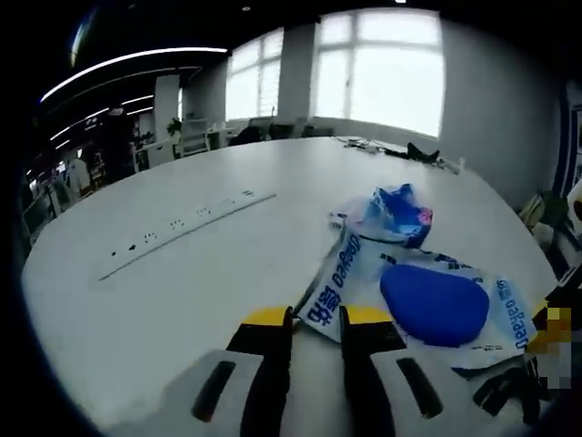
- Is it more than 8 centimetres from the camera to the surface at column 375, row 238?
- Yep.
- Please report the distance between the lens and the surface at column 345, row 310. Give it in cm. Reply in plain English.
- The distance from the camera to the surface at column 345, row 310 comes out to 9.9 centimetres.
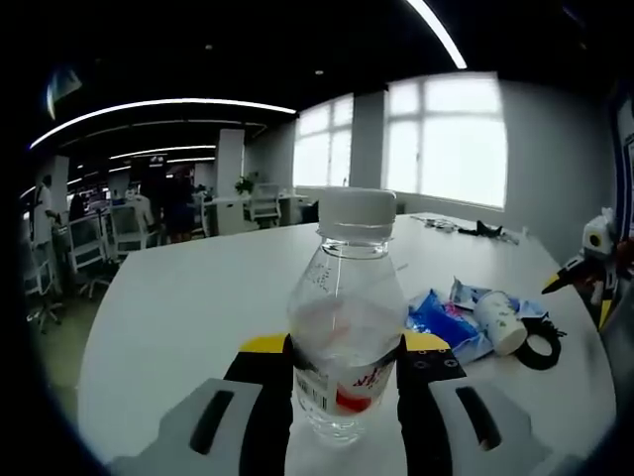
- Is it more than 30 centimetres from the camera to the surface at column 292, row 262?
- Yep.
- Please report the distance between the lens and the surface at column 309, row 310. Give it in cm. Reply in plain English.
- The distance from the camera to the surface at column 309, row 310 comes out to 8.0 centimetres.
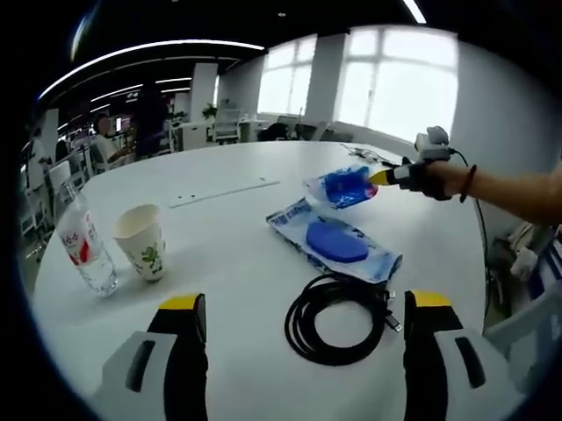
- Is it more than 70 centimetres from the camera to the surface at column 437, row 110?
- Yep.
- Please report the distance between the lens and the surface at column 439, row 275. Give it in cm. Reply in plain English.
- The distance from the camera to the surface at column 439, row 275 comes out to 24.9 centimetres.
